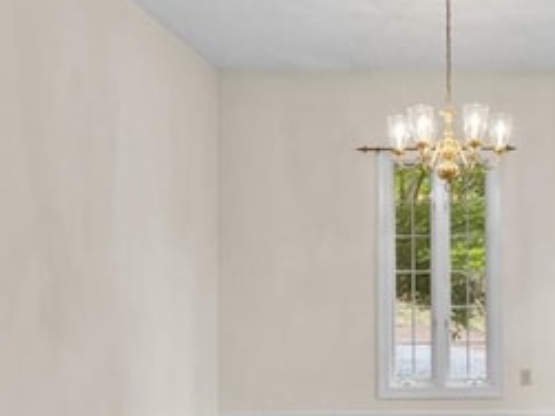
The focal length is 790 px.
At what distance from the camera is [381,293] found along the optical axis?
5.94 metres

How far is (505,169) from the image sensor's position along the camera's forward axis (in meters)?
5.82

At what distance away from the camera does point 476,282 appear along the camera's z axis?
19.4ft

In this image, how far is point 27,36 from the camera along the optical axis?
3.55m

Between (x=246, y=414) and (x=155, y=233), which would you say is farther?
(x=246, y=414)

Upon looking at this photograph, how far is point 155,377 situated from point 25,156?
6.06 ft

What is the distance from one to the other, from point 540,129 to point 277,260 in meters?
2.24

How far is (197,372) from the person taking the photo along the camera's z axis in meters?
5.64

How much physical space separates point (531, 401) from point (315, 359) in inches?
66.3

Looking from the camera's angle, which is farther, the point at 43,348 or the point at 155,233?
the point at 155,233

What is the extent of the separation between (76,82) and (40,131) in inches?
16.9

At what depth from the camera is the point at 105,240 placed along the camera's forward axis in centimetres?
421

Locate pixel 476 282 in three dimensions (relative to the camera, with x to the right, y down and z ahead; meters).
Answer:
(1.53, 0.57, 5.90)

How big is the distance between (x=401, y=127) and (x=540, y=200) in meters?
2.43

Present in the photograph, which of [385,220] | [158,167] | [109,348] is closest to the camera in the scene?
[109,348]

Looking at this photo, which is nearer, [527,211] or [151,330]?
[151,330]

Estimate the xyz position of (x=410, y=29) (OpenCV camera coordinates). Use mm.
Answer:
(823, -1095, 4858)

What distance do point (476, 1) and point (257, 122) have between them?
235 centimetres

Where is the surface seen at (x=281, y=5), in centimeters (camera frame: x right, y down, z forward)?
(5, -111, 452)

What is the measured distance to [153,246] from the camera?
4.89m

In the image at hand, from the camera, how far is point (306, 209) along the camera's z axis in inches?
240

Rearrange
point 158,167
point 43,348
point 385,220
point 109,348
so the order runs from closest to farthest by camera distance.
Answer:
point 43,348, point 109,348, point 158,167, point 385,220

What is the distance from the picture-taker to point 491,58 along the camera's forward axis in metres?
5.45
